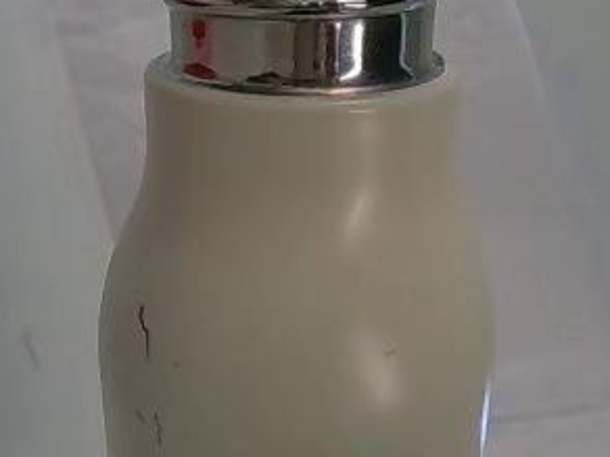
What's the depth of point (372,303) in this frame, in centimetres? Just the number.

11.9

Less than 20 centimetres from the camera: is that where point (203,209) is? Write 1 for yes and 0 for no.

1

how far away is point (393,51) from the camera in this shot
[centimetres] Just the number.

11.4

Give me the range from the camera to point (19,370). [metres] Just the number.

0.348

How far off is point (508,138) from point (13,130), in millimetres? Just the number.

332

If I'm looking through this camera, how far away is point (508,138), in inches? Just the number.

22.7

